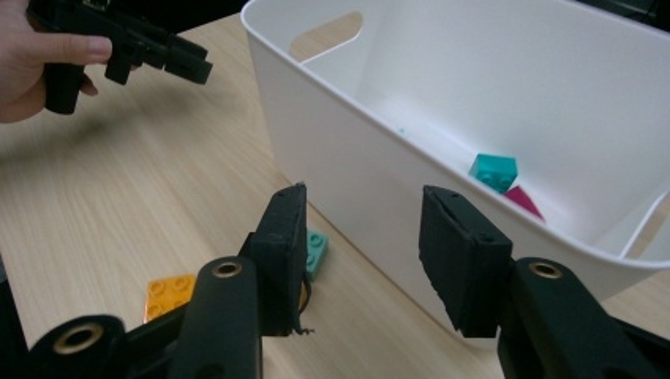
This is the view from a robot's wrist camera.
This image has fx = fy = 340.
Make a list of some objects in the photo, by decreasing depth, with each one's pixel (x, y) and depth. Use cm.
teal toy brick: [498, 172], 28.0 cm
magenta toy brick: [517, 195], 27.5 cm
teal toy brick: [316, 242], 25.4 cm
white plastic bin: [579, 93], 24.7 cm
orange toy brick: [166, 294], 23.3 cm

